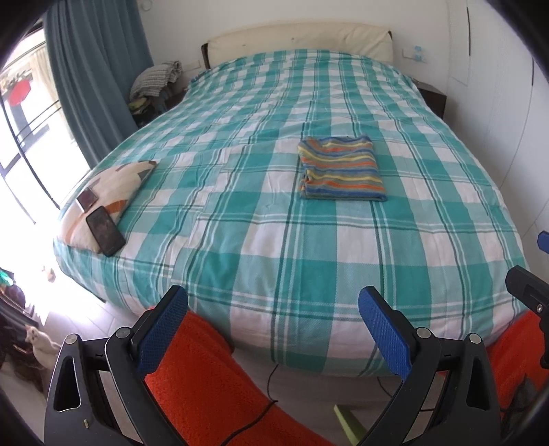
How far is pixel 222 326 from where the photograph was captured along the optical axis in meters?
0.349

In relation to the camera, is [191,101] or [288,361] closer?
[288,361]

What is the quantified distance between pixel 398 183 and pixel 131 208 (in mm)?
755

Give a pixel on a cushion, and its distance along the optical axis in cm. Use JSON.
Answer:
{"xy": [109, 191], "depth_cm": 54.3}

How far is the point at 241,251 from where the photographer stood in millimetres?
394

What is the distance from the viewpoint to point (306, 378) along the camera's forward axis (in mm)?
582

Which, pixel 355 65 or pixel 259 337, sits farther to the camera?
pixel 355 65

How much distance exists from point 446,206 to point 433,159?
200 mm

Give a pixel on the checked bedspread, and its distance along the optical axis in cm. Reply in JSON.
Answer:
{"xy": [274, 247], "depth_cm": 38.8}

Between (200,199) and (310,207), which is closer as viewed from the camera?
(310,207)

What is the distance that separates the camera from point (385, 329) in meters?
0.075

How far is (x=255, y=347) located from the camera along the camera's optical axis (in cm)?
34.2

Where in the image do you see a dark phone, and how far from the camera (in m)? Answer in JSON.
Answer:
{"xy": [104, 231], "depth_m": 0.456}

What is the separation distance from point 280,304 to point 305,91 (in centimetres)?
117.1

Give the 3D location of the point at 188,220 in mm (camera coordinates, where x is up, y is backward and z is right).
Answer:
(15, -471, -196)

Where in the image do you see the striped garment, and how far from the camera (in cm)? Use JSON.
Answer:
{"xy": [341, 168], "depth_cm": 47.7}

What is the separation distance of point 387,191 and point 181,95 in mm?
2345

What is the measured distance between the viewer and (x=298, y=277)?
13.56 inches

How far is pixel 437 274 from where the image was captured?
0.943ft

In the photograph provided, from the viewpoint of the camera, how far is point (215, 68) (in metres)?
1.509

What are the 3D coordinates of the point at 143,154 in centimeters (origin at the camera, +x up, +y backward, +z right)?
(32.8, -78.6, -57.8)
